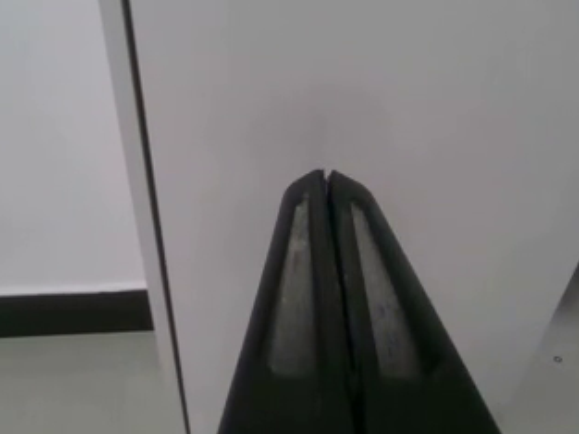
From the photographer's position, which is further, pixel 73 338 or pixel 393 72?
pixel 73 338

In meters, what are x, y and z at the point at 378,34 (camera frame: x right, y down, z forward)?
(0.036, -0.074, 0.245)

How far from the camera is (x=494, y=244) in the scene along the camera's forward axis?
1.083ft

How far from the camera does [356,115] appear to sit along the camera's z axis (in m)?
0.27

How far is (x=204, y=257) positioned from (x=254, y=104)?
9.3 cm

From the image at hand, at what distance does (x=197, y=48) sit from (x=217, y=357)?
20.0 centimetres

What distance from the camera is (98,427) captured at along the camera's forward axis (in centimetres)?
66.9

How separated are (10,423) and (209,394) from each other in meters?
0.40

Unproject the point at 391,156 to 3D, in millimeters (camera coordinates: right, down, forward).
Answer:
(47, -29, 285)

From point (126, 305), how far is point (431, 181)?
0.53m

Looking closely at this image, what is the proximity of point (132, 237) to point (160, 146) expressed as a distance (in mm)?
434

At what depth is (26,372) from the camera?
28.06 inches

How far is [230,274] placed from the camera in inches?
12.72

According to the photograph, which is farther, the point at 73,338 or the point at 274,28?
the point at 73,338

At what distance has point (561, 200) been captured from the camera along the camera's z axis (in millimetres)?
314

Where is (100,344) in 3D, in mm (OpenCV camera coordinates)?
(-234, 158, 742)

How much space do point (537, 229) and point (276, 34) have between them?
7.12 inches

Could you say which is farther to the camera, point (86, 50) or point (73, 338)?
point (73, 338)

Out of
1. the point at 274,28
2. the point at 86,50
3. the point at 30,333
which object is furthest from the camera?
the point at 30,333

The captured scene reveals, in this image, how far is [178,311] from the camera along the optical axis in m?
0.34

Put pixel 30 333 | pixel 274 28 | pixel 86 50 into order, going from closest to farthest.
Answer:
pixel 274 28 < pixel 86 50 < pixel 30 333

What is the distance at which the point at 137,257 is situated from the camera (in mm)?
699

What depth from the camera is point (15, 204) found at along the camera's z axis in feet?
2.09
